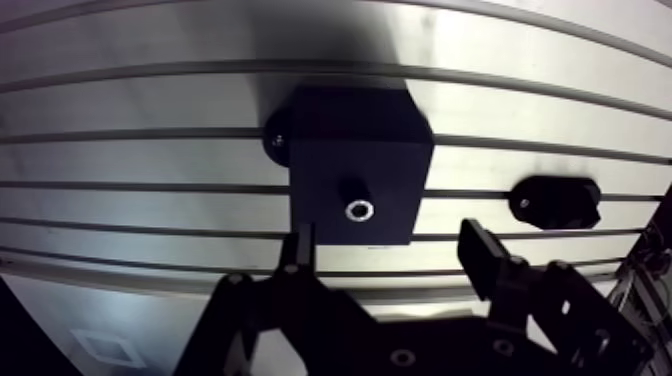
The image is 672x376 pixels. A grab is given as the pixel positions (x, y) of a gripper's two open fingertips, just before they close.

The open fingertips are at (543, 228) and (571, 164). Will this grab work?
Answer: Yes

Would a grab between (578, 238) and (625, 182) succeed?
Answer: No

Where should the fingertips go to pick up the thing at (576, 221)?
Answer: [[536, 231], [580, 165]]

